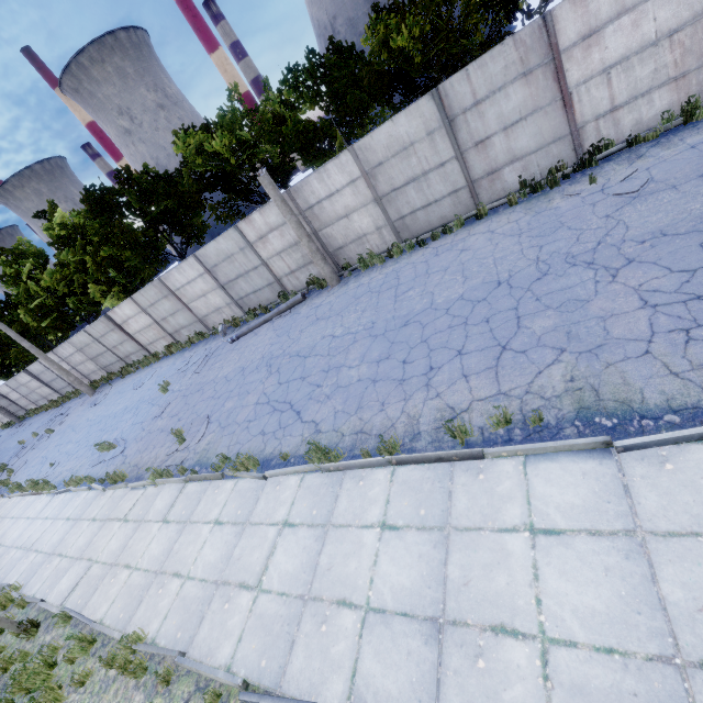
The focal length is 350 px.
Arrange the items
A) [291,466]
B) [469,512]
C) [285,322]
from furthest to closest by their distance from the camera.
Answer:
[285,322]
[291,466]
[469,512]

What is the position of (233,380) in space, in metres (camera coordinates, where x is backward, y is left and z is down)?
(-12.43, 4.18, 1.03)

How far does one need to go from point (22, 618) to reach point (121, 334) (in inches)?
653

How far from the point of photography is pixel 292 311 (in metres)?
14.5

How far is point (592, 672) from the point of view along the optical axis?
9.88ft

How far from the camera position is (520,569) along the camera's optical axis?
3826mm

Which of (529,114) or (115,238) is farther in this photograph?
(115,238)

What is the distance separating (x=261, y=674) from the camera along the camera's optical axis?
177 inches

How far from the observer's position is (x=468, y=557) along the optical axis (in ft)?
13.8

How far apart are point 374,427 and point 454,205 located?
341 inches

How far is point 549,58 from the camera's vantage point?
29.4ft

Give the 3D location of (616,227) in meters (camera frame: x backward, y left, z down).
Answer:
(-7.16, -5.40, -2.52)

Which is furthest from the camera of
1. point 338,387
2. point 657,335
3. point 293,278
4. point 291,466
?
point 293,278

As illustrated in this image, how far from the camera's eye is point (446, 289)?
905 cm

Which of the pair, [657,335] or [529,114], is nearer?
[657,335]

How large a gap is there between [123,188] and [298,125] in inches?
512

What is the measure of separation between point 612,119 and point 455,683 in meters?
12.6

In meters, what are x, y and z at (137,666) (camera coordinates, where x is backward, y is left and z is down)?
(-5.39, 3.28, 4.83)

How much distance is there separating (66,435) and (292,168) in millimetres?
20003

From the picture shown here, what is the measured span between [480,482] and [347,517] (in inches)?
84.2

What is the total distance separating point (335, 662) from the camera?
163 inches

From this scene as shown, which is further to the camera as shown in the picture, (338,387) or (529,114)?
(529,114)

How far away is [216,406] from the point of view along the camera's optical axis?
11516 mm
